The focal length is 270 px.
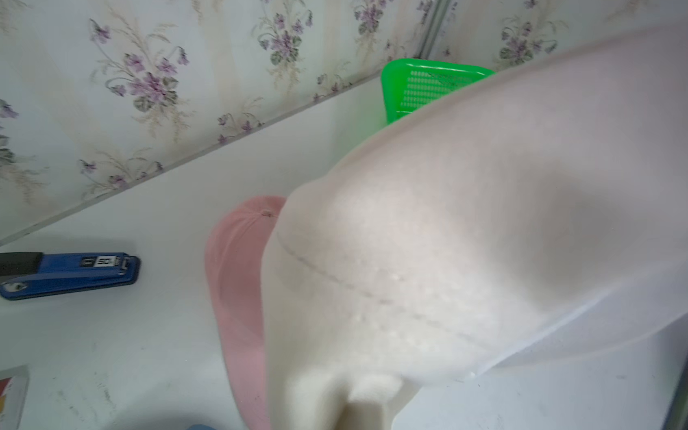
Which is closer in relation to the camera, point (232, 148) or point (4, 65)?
point (4, 65)

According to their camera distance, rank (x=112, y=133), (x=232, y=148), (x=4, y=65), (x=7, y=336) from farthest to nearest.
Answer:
1. (x=232, y=148)
2. (x=112, y=133)
3. (x=7, y=336)
4. (x=4, y=65)

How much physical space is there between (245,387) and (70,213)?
36.9 cm

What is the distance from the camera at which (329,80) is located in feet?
2.052

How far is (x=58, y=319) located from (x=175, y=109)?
1.033 feet

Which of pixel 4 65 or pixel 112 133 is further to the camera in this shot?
pixel 112 133

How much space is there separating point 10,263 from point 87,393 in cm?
16.4

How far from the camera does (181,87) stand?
0.418 metres

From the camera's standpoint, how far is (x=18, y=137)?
0.324 metres

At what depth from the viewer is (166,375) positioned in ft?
1.020

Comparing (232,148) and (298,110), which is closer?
(232,148)

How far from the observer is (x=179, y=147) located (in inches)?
18.63

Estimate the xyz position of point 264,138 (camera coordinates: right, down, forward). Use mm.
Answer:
(-154, -137, 520)

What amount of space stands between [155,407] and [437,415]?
0.327 m

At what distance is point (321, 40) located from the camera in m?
0.543

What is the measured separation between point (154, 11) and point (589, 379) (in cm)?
73.3

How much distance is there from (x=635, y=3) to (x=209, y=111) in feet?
2.468

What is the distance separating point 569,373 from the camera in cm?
38.7

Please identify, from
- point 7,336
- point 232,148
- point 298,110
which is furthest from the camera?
point 298,110

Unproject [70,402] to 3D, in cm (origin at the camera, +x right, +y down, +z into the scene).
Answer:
(-30.2, 19.3, 28.4)

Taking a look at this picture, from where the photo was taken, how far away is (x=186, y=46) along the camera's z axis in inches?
15.29

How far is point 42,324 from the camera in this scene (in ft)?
1.032

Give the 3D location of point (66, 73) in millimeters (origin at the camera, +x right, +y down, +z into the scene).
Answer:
(-342, -163, 318)
